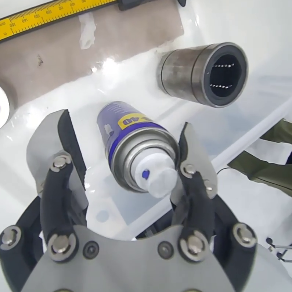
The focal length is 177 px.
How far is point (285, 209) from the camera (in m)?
1.818
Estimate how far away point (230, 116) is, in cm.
16.6
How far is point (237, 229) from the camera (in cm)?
7.2
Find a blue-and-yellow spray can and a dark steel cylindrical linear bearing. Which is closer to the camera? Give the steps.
Blue-and-yellow spray can: pixel (128, 146), depth ≈ 10.1 cm
Dark steel cylindrical linear bearing: pixel (191, 74), depth ≈ 14.0 cm
Depths: 10.1 < 14.0
Closer: blue-and-yellow spray can
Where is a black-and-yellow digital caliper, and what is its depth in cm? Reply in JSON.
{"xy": [58, 10], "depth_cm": 14.0}
